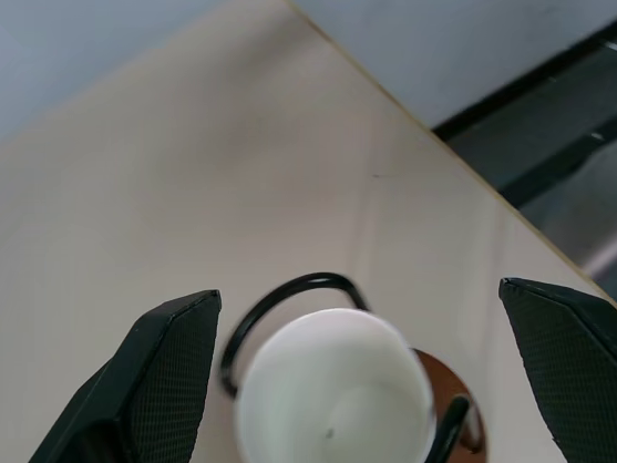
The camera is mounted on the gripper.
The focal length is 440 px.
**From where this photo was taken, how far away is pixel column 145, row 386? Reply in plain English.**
The depth of pixel column 145, row 386 is 2.5 inches.

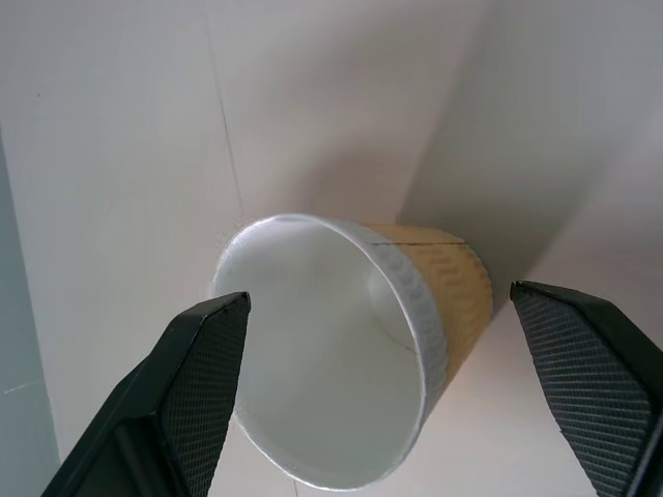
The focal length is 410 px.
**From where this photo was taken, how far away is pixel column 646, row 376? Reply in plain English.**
The depth of pixel column 646, row 376 is 2.4 inches.

